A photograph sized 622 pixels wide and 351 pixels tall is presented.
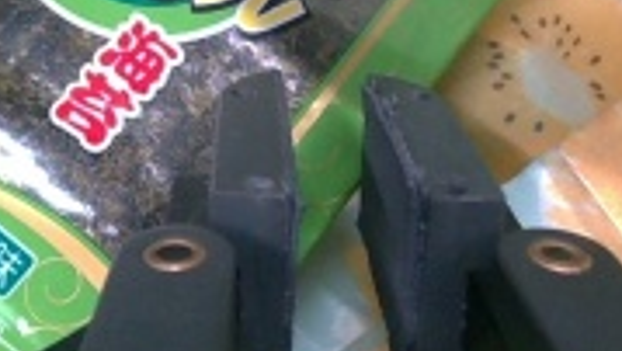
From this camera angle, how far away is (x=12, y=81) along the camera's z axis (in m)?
0.114

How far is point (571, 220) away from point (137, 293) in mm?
53

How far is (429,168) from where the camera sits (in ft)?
0.238

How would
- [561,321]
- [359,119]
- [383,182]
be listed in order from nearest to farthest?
[561,321] → [383,182] → [359,119]

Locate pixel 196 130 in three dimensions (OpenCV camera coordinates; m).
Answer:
(-0.017, -0.007, 0.109)

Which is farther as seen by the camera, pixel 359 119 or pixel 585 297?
pixel 359 119

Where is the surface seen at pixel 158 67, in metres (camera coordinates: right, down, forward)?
(-0.024, -0.017, 0.115)

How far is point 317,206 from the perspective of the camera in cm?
11.6

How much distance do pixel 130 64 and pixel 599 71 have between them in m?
0.076

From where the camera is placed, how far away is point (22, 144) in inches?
4.41

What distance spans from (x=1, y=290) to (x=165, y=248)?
0.158ft

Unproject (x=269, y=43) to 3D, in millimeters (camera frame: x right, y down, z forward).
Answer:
(-7, -21, 116)

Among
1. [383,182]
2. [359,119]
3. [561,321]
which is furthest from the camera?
[359,119]

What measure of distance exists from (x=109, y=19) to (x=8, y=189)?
3.0cm

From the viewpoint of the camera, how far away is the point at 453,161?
74mm

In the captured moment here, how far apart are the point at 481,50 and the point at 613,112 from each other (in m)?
0.037

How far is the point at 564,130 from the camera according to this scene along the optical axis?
0.122 metres

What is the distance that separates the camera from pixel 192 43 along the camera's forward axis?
4.55 inches

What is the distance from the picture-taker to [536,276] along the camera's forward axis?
0.209 ft

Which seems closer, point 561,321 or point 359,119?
point 561,321

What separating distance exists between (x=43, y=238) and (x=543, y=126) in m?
0.078

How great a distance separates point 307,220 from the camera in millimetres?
115
